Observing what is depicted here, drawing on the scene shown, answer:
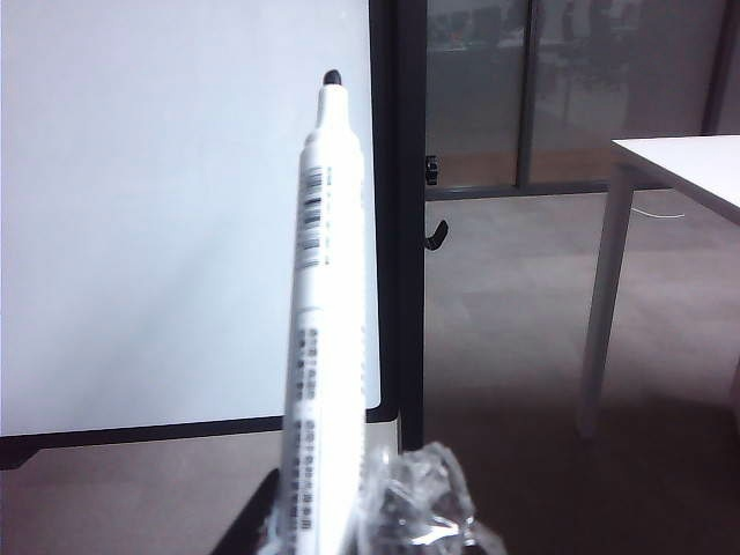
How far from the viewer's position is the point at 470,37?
9.278 ft

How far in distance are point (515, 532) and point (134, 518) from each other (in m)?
0.874

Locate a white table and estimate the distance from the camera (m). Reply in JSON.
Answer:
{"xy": [682, 163], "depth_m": 0.921}

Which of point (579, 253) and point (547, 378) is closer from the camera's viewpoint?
point (547, 378)

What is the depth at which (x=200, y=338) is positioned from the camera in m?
0.442

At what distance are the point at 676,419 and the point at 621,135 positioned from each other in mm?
2099

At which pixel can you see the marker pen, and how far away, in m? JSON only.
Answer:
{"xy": [318, 335], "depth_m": 0.098}

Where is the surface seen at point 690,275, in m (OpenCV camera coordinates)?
(1.299, 0.000, 2.186)

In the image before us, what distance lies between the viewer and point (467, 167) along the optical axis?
10.255 ft

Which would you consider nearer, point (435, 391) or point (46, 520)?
point (46, 520)

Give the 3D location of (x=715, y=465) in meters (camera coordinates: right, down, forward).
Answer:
(0.827, 0.463, 1.287)

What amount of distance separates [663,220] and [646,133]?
590 mm

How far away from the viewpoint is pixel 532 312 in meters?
1.973

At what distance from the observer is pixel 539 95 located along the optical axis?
2.958 m

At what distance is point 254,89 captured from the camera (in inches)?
14.30

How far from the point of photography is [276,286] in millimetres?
428

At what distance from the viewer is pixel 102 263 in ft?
1.335

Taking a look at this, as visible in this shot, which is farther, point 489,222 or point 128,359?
point 489,222

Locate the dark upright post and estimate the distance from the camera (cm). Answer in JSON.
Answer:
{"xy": [399, 219], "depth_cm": 39.8}

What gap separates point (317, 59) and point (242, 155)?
8.6 cm
